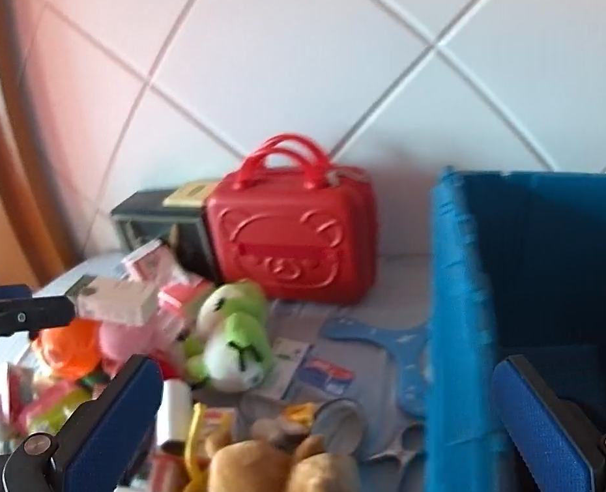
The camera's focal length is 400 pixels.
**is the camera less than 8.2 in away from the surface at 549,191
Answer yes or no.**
no

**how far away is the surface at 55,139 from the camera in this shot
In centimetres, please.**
Maybe 93.9 cm.

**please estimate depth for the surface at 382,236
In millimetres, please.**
848 mm from the camera.

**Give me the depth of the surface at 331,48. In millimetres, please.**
Estimated at 669 mm.

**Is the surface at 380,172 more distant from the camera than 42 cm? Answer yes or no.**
yes

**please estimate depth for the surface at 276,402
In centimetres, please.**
Close to 56.1 cm.

